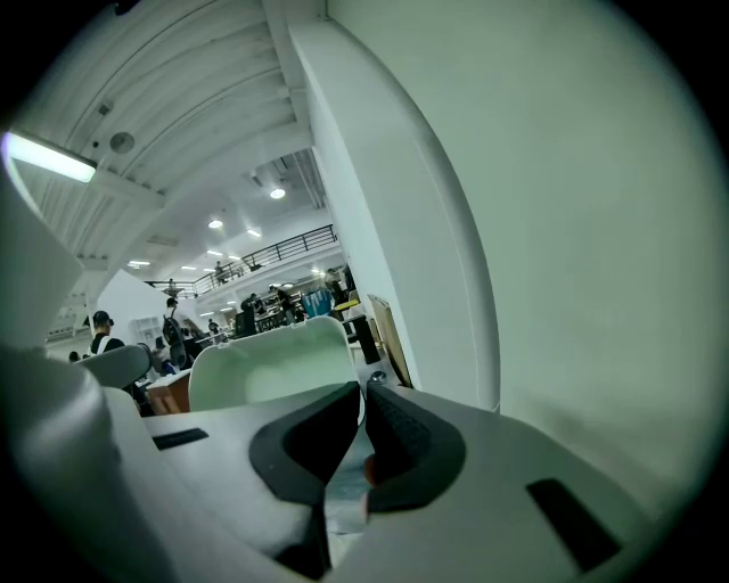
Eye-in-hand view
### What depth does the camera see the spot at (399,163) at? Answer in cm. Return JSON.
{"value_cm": 32.0}

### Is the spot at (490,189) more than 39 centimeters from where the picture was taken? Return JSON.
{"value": false}

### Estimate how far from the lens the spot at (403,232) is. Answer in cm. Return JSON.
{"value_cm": 32.7}

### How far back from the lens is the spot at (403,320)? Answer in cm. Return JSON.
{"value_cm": 34.3}

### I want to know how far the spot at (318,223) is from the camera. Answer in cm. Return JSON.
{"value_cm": 676.4}

